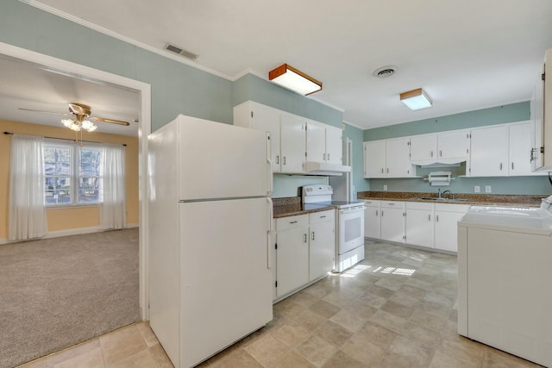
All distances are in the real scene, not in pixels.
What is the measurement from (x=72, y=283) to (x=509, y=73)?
19.6 feet

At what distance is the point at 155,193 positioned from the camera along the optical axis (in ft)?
6.05

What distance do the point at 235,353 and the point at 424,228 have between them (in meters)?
3.95

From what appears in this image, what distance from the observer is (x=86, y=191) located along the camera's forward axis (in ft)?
19.0

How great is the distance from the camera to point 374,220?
4.84 m

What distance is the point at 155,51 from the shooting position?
2195mm

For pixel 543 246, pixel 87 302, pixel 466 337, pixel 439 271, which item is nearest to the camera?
pixel 543 246

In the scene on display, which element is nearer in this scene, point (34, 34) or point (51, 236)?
point (34, 34)

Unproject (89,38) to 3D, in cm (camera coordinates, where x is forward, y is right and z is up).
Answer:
(186, -151, 118)

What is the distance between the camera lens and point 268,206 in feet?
6.49

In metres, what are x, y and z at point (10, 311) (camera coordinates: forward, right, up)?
(2.25, -2.61, -1.26)

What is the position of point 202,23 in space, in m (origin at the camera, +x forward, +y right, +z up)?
(1.88, -0.60, 1.32)

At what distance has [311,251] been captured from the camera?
2807mm

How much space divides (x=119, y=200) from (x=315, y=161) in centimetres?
554

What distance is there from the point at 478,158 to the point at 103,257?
6.69 meters

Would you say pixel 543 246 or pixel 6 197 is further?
pixel 6 197

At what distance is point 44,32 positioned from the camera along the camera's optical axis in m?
1.68

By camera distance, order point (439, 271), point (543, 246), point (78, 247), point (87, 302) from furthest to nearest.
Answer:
point (78, 247) → point (439, 271) → point (87, 302) → point (543, 246)

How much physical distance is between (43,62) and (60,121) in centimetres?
428

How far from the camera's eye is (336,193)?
15.5 ft

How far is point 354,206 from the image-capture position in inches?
138

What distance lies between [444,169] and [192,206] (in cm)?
497

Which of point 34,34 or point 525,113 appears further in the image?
point 525,113
